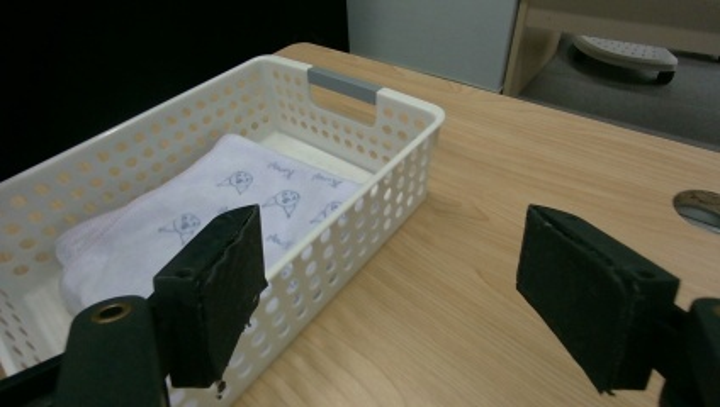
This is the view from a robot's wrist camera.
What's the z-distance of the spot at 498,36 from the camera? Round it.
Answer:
127cm
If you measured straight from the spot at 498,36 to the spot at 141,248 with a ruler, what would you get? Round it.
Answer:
135cm
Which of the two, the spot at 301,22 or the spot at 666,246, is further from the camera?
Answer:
The spot at 301,22
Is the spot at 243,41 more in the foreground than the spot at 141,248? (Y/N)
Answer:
N
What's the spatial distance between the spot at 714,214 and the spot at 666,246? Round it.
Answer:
6cm
